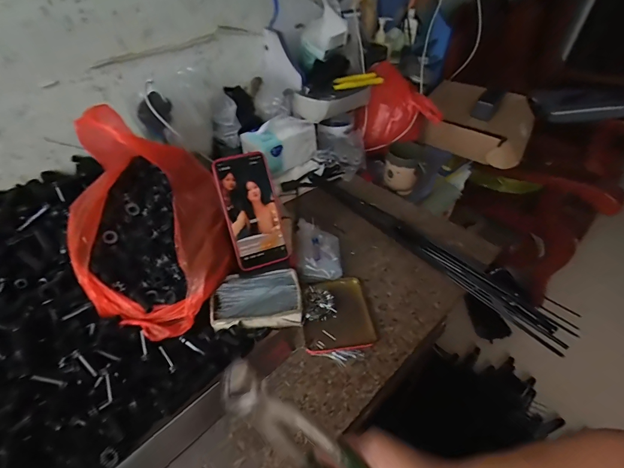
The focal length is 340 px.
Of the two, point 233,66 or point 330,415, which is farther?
point 233,66

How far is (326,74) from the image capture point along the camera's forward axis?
33.10 inches

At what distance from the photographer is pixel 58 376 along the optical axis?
1.256 feet

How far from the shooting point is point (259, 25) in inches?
30.74

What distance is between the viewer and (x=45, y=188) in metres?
0.592

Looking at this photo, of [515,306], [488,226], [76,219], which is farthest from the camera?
[488,226]

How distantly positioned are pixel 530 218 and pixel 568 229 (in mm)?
134

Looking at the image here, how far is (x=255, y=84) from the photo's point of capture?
76.4cm

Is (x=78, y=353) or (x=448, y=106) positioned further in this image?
(x=448, y=106)

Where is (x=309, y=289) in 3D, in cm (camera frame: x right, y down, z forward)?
(-0.3, 8.7, 52.3)

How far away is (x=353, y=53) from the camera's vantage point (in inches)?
35.38

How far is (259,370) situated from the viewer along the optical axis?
0.439 m

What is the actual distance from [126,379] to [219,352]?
0.359 feet

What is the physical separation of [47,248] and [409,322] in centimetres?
56.2

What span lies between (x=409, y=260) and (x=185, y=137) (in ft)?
1.584

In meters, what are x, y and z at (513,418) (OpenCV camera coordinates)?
(0.649, 0.593, 1.087)

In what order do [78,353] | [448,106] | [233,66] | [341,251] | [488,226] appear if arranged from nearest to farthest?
1. [78,353]
2. [341,251]
3. [233,66]
4. [448,106]
5. [488,226]

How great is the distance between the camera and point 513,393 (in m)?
1.158

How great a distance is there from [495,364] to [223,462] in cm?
124.4

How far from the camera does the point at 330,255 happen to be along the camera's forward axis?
0.564 metres

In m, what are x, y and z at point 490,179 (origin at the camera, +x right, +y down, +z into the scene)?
(0.819, -0.249, 1.551)

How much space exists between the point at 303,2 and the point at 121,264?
757mm

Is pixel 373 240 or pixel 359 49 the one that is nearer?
pixel 373 240
